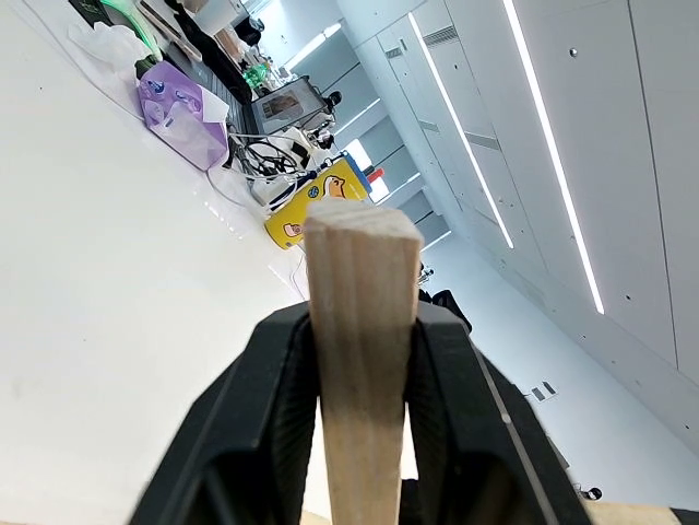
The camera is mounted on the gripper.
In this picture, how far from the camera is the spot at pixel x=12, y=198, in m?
Roughly 0.210 meters.
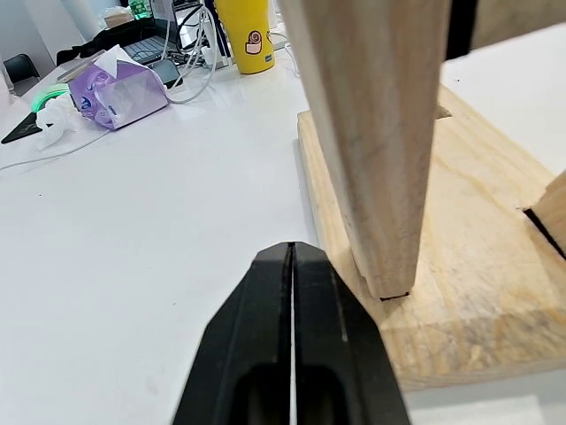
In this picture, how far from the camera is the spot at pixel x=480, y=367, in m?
Roughly 0.089 meters.
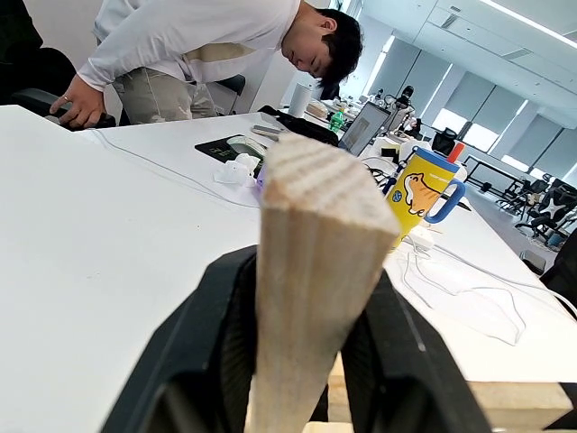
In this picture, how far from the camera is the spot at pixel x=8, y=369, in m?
Roughly 0.182 meters.
